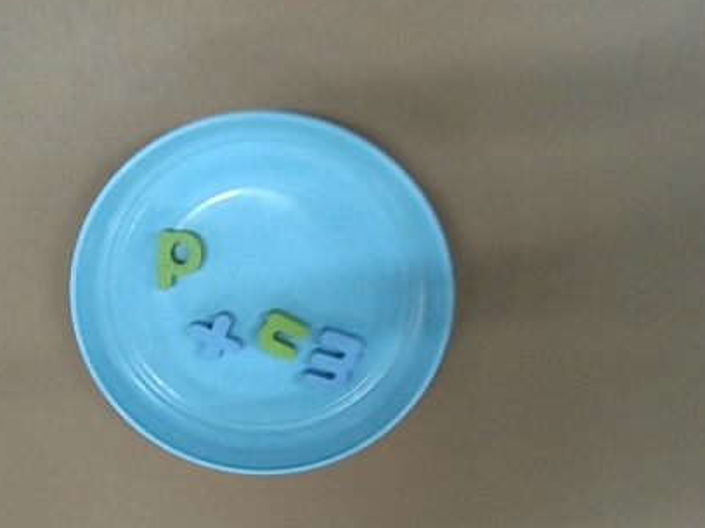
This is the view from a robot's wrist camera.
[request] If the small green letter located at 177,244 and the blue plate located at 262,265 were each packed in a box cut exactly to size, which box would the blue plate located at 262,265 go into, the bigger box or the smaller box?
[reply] the bigger box
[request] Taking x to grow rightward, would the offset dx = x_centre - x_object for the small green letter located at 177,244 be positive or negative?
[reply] positive
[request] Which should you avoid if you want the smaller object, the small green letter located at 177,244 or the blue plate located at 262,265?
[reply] the blue plate
